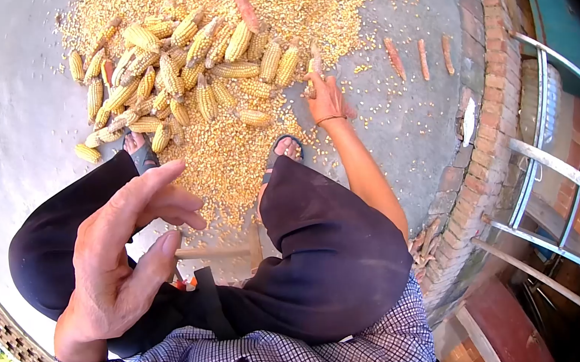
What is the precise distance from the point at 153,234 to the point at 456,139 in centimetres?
115.6

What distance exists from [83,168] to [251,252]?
588mm

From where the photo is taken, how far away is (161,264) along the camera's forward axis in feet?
0.380

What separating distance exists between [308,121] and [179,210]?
0.501m

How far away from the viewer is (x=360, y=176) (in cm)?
39.9

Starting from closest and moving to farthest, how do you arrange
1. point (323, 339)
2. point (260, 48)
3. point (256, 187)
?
point (323, 339)
point (260, 48)
point (256, 187)

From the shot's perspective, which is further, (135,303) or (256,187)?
(256,187)

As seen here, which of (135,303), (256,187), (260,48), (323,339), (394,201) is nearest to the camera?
(135,303)

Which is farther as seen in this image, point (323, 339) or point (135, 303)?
point (323, 339)

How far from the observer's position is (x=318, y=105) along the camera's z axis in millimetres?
472

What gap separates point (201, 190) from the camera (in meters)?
0.617

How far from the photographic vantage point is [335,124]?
0.447 m

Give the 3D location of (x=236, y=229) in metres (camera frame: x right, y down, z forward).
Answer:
(-0.164, 0.150, 0.694)

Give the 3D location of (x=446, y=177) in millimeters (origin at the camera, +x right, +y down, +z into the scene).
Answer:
(667, -16, 818)

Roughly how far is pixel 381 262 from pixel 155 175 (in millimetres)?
191

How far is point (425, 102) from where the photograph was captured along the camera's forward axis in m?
0.649

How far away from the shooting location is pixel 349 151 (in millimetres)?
421

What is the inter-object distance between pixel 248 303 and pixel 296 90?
1.603 ft

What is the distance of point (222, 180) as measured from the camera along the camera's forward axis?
2.028 feet

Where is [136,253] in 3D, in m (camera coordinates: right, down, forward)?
(-0.547, 0.265, 0.670)

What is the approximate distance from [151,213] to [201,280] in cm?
26.4

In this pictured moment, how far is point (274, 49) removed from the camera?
18.28 inches
